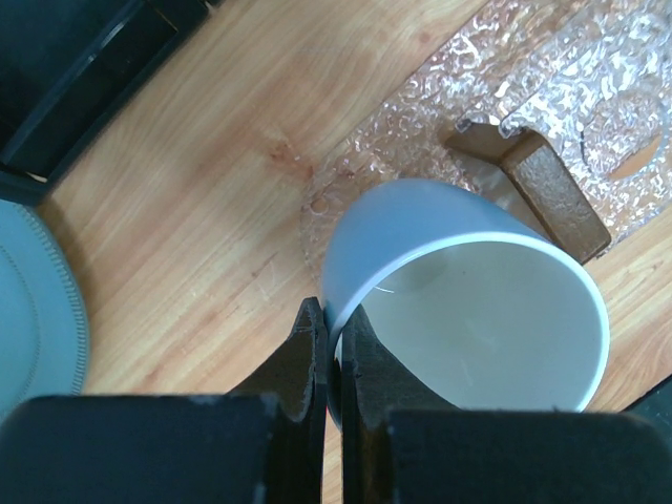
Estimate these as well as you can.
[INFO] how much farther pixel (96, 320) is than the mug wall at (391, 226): 13 centimetres.
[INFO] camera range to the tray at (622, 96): 24 centimetres.
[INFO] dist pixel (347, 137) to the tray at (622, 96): 15 centimetres.
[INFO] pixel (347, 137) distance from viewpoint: 24 centimetres.
